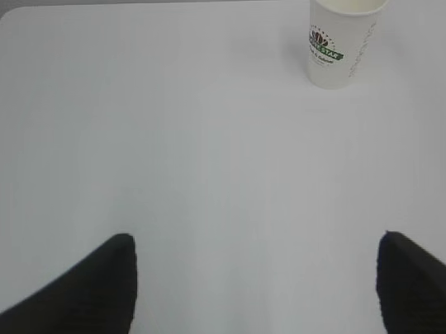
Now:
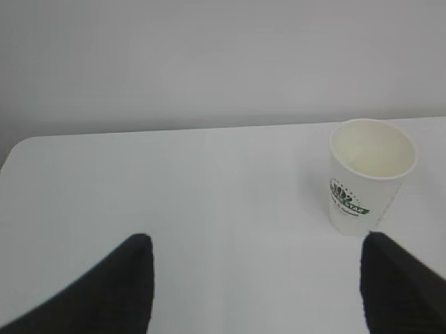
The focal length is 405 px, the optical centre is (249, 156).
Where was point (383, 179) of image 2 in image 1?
[356, 14]
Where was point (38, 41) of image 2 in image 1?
out of view
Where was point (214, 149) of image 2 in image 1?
[200, 20]
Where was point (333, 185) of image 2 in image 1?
[311, 33]
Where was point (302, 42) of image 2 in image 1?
out of view
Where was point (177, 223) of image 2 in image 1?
[167, 79]
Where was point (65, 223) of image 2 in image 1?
[61, 78]
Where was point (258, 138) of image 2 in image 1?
[243, 11]
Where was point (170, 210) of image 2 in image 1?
[160, 69]
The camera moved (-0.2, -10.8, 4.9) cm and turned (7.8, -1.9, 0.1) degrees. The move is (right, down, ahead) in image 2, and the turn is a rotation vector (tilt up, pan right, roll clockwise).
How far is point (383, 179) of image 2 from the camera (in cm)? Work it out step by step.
In image 1: (356, 14)
Lens distortion: small
With the camera's turn undone = (356, 14) rotated by (-7.8, 1.9, -0.1) degrees = (366, 72)
Parallax in y = 72 − 179 = -107 px
Pixels from centre = 72 − 156 = -84 px
Depth = (focal length × move down − pixels from centre × move ahead) / parallax = (405 × (-10.8) − (-84) × 4.9) / (-107) = (-4374 − (-411.6)) / (-107) = -3962.4 / (-107) = 37.0 cm
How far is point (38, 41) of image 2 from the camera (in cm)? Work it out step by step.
In image 1: out of view, so can't triangulate
Estimated depth ≈ 52.1 cm
